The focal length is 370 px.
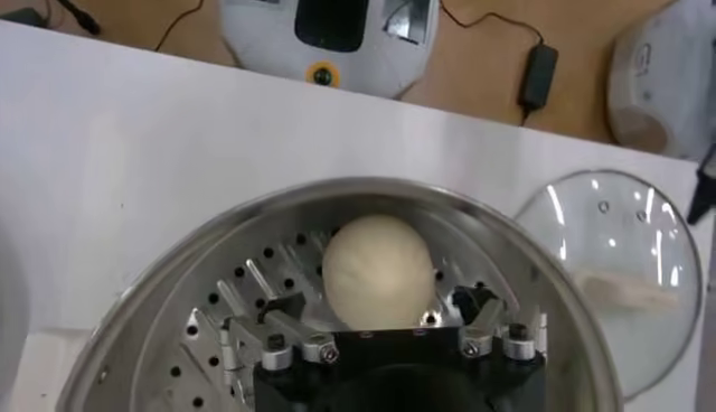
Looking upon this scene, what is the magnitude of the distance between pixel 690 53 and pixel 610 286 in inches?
50.53

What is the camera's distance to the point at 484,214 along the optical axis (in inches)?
7.49

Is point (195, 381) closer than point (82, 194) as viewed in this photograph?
Yes

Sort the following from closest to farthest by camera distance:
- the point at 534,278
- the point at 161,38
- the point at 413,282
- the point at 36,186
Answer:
1. the point at 413,282
2. the point at 534,278
3. the point at 36,186
4. the point at 161,38

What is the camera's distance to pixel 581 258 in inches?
17.59

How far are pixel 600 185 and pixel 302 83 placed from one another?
15.02 inches

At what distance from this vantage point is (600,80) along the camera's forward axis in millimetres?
1338

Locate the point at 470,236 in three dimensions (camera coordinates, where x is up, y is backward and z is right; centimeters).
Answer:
(-1.6, -25.3, 7.5)

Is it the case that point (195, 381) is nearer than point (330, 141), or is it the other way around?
point (195, 381)

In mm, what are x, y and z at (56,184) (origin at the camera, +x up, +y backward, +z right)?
(28, -357, -298)

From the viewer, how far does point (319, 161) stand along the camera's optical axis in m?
0.403

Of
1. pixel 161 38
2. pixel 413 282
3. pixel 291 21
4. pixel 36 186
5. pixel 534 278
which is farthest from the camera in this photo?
pixel 161 38

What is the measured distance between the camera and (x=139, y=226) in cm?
37.2

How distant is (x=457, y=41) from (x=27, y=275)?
1250 mm

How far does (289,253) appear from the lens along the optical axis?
0.244 metres

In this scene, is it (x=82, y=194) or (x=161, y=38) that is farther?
(x=161, y=38)

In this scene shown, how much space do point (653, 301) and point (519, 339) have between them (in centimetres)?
33.9

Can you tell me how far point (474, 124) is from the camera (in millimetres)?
433

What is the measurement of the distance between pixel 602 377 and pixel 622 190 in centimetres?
34.8

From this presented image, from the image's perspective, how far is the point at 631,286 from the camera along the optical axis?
0.384 meters

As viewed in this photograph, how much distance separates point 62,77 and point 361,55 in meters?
0.693

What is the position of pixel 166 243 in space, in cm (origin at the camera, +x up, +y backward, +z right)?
(-3.1, -37.7, -20.1)

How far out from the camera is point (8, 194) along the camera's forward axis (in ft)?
1.146
